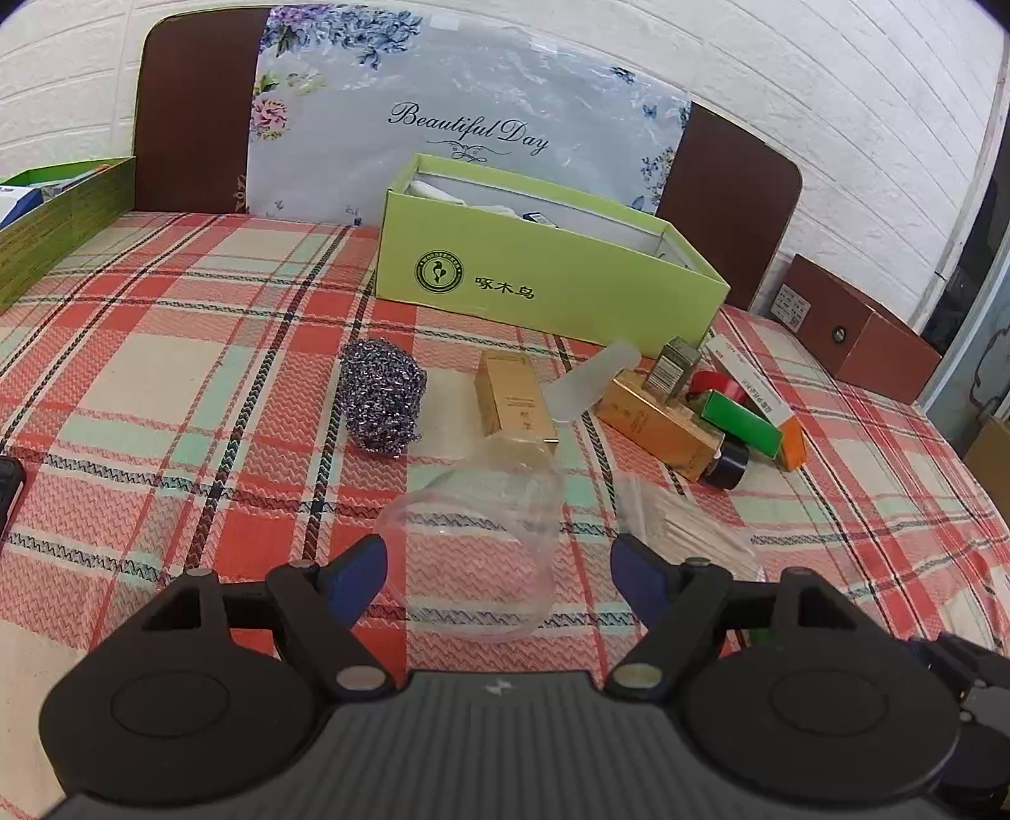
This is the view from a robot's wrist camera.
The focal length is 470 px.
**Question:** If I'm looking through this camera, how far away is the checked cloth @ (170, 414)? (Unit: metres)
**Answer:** I'd say 0.208m.

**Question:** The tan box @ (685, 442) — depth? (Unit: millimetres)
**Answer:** Close to 273mm.

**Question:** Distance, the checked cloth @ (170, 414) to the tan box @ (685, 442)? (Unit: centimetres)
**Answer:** Just about 30.0cm.

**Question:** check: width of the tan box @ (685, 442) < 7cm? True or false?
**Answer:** true

